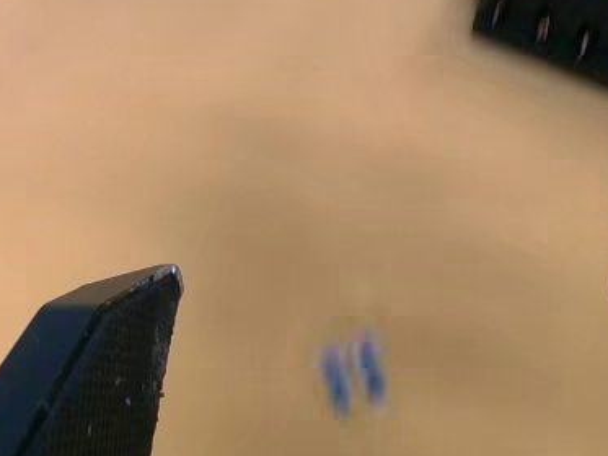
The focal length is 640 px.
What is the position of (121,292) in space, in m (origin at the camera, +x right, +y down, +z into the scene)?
(-0.023, 0.008, 0.082)

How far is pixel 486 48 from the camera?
0.23m

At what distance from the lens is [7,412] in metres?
0.06

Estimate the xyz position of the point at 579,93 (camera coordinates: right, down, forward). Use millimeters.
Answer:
(97, -47, 222)

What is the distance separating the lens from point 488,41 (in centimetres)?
23.3

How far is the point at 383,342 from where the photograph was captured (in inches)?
6.67

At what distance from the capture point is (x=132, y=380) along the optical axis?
8.1 cm

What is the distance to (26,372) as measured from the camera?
0.215 ft

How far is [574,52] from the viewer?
21.1 cm

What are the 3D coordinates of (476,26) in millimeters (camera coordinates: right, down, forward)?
(60, -70, 221)

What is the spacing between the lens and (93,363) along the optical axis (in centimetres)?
7.0

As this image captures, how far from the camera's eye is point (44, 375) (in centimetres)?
6.5

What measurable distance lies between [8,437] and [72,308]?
0.02 meters
